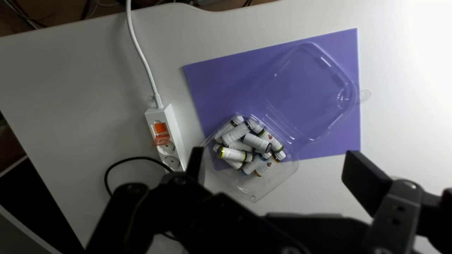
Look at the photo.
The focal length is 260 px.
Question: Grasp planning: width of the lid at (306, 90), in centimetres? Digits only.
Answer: 17.5

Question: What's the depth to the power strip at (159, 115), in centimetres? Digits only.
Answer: 53.2

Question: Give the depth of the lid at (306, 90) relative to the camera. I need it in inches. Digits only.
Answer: 20.3

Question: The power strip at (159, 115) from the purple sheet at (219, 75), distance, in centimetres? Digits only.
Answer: 14.8

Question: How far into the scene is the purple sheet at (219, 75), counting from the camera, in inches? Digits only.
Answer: 20.5

